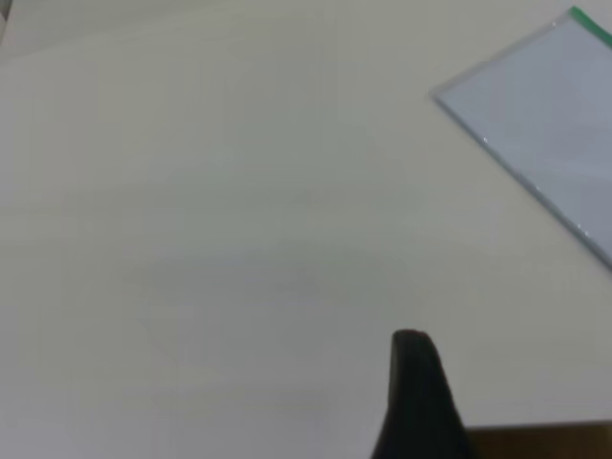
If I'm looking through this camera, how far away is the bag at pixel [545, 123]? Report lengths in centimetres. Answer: about 63cm
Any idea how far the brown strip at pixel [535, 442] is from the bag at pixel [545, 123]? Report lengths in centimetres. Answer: about 33cm
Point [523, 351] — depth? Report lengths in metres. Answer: about 0.52m
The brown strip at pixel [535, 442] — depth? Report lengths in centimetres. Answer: about 48cm
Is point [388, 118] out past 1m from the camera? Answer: no
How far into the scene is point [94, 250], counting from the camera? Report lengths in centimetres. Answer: about 55cm
